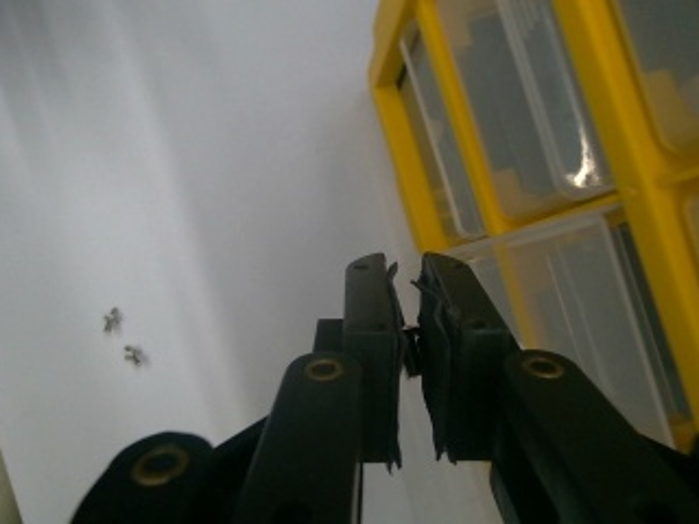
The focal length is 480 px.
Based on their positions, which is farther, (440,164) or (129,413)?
(129,413)

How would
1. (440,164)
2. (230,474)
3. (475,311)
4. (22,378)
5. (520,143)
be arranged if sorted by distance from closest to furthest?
(230,474) → (475,311) → (520,143) → (440,164) → (22,378)

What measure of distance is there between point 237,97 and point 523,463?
316 millimetres

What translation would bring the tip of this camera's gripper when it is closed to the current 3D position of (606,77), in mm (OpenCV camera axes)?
(57, -56, 12)

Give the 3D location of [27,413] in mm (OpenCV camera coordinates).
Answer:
(-203, 96, 303)

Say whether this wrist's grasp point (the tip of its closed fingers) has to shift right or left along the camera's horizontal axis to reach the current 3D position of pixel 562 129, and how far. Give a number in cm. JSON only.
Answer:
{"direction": "right", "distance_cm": 5.2}

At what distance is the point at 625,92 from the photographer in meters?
0.12

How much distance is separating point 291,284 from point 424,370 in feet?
0.75

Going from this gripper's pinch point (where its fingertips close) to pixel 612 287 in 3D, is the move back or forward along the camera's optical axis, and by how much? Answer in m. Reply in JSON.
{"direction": "forward", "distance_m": 0.035}

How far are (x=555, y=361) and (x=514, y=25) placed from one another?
11.4 cm

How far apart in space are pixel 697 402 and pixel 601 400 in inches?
3.49

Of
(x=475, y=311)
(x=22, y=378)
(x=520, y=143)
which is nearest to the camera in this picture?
(x=475, y=311)

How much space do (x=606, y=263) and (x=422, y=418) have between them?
0.21 metres

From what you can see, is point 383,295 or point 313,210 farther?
point 313,210

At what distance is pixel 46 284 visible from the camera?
310 millimetres

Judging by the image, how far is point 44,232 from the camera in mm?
312

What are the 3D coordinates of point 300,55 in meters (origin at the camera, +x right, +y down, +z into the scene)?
(-0.035, -0.147, 0.338)

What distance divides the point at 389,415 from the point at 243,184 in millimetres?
268

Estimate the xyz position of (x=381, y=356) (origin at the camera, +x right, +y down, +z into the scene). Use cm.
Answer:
(0.6, 1.6, 8.2)

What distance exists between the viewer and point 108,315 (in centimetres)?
31.2

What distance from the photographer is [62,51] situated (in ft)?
1.06

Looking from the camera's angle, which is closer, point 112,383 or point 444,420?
point 444,420

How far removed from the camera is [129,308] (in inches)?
12.34

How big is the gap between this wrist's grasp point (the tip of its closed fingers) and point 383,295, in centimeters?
1.8

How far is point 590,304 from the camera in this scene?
0.16 m

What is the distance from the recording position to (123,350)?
31.1cm

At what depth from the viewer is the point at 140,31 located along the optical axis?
1.079ft
